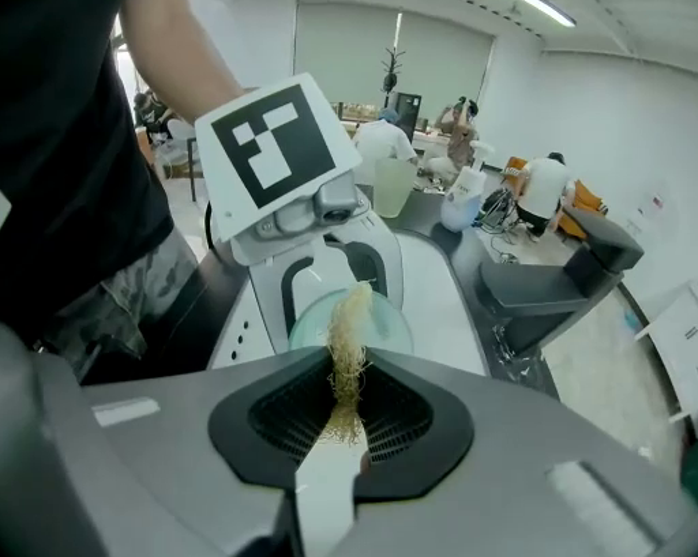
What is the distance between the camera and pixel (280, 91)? about 7.6 centimeters
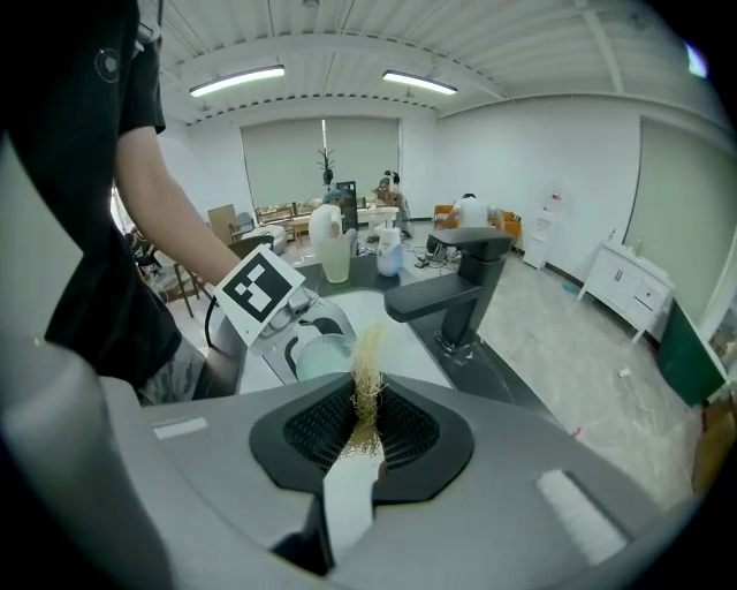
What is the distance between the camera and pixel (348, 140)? about 310.2 centimeters
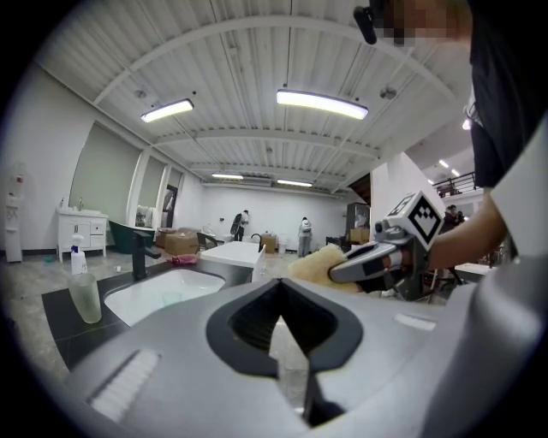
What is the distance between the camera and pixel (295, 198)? about 493.3 centimeters
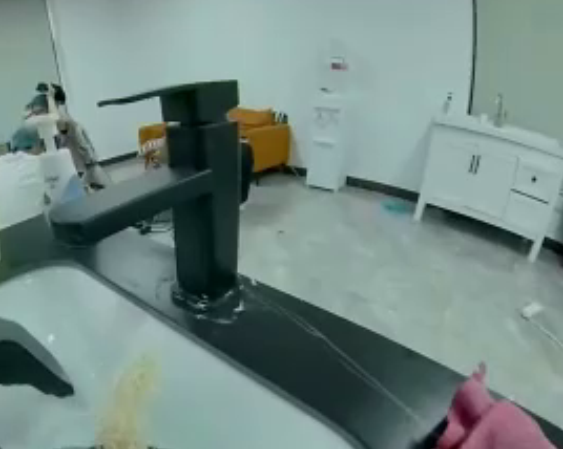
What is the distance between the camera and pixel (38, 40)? about 303.6 centimeters
